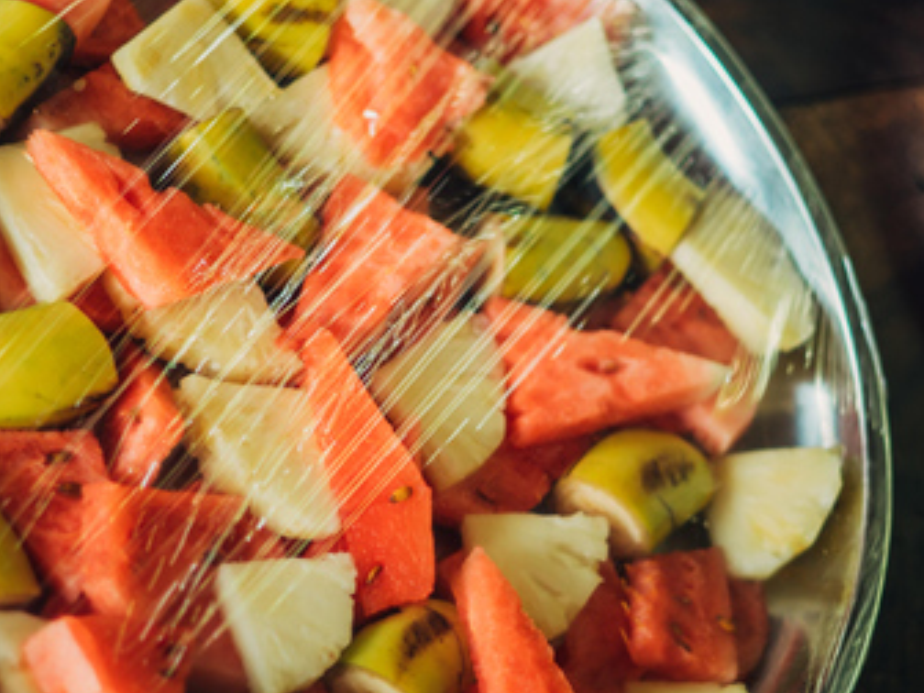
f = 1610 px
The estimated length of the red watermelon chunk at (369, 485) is 7 cm.
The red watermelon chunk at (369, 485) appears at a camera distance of 42 cm.
